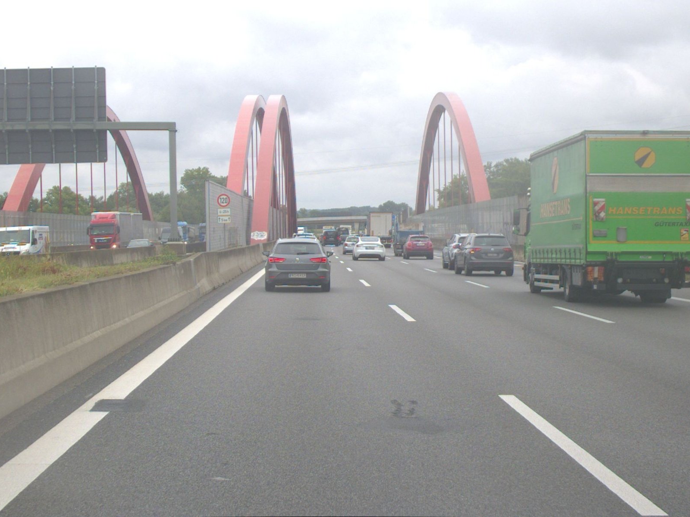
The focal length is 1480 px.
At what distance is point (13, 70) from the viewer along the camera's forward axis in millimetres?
76990

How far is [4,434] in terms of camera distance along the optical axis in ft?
36.6

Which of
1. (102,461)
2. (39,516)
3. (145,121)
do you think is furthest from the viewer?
(145,121)

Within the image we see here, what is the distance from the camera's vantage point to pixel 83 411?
1269 centimetres

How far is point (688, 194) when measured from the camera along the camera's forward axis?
101 feet

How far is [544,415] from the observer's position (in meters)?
12.6

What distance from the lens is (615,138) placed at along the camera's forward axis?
1209 inches

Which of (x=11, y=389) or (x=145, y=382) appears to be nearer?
(x=11, y=389)

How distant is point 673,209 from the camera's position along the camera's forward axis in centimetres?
3058

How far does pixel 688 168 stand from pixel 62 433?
21863mm

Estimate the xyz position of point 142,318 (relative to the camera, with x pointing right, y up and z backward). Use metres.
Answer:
(-2.93, -0.85, -21.28)

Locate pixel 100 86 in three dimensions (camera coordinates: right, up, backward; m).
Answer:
(-12.79, 8.93, -77.08)

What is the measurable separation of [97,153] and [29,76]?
5.34 metres

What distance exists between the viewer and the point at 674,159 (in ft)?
101

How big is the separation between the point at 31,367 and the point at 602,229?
64.7 feet

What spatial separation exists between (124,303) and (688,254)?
1493 cm

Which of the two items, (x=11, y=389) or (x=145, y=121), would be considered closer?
(x=11, y=389)

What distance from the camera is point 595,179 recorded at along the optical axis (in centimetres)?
3212

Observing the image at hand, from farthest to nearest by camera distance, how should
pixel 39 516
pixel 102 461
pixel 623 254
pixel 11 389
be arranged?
1. pixel 623 254
2. pixel 11 389
3. pixel 102 461
4. pixel 39 516

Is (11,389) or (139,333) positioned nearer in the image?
(11,389)

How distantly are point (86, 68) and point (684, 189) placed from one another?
51.4 metres

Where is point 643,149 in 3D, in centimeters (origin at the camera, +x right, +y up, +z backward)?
(617, 225, -3067)

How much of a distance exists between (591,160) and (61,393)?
67.6ft
